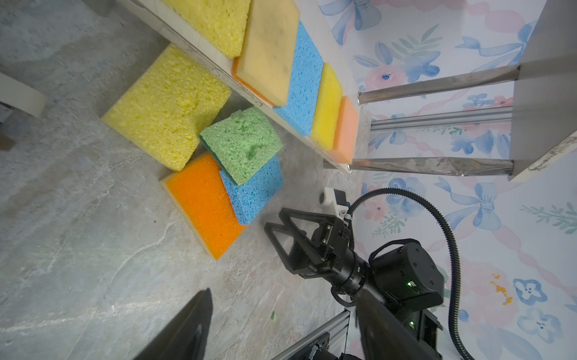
- depth to the blue sponge at (x=297, y=113) (cm): 27.7
- the orange sponge at (x=195, y=189) major axis length (cm): 11.5
- further back: the yellow sponge at (x=325, y=119) or the dark green sponge at (x=241, y=140): yellow sponge
- the orange sponge at (x=195, y=189) z distance from camera (cm): 23.4
- the orange sponge at (x=195, y=189) to the yellow sponge at (x=325, y=119) straight line (cm): 22.4
